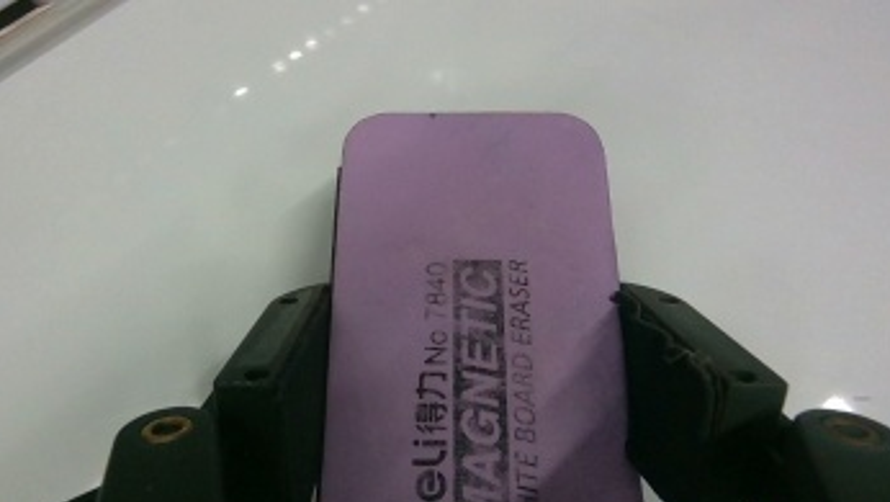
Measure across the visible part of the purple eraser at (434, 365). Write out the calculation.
Physical size ≈ 4.5 cm
Endpoints: (330, 365), (621, 365)
Size in pixels = 621 - 330 = 291 px
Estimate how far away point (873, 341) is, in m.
0.123
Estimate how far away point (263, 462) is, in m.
0.069
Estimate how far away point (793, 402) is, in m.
0.119
